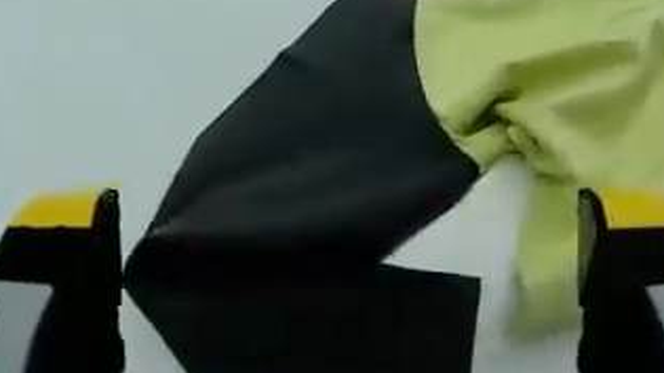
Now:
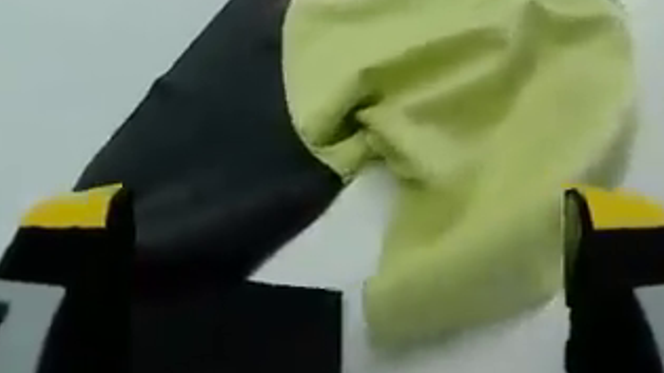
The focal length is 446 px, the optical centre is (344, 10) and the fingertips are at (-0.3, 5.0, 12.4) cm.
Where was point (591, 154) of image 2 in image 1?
out of view
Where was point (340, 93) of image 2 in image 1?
[483, 85]
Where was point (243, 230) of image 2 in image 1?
[377, 214]
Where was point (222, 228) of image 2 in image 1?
[354, 211]
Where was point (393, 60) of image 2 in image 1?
[534, 58]
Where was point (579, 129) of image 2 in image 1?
out of view
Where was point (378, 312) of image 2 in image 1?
[513, 300]
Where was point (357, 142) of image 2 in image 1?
[494, 134]
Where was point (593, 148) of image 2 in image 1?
out of view
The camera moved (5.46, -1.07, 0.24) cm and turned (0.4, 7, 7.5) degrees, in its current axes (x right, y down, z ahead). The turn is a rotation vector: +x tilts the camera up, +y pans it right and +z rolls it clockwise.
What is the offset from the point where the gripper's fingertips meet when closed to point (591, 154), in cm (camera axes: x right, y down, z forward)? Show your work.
Same point in image 1: out of view, so can't triangulate
Estimated depth ≈ 18.0 cm
Right of the camera ≈ 11.7 cm
Down from the camera ≈ 6.8 cm
Offset = (right, down, depth) − fingertips = (11.7, 6.8, 18.0) − (-0.3, 5.0, 12.4) = (12.0, 1.8, 5.6) cm
Is that point where the fingertips would close? no
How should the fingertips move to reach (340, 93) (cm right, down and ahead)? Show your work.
Same point in image 1: (483, 85)
Lens distortion: small
With the camera's turn undone = (483, 85) rotated by (-0.4, -7, -7.5) degrees = (434, 71)
Disparity in x = 434 − 340 = 94 px
Pixels from centre = 434 − 344 = 90 px
Depth = (focal length × move right − pixels from centre × move ahead) / disparity = (446 × 5.46 − 90 × 0.24) / 94 = (2435.16 − 21.6) / 94 = 2413.56 / 94 = 25.7 cm
Right of the camera = (x − centre x) × depth / focal length = (340 − 344) × 25.7 / 446 = -0.2 cm
Down from the camera = (y − centre y) × depth / focal length = (93 − 10) × 25.7 / 446 = 4.8 cm
Offset = (right, down, depth) − fingertips = (-0.2, 4.8, 25.7) − (-0.3, 5.0, 12.4) = (0.1, -0.2, 13.3) cm
Is that point where the fingertips would close? no
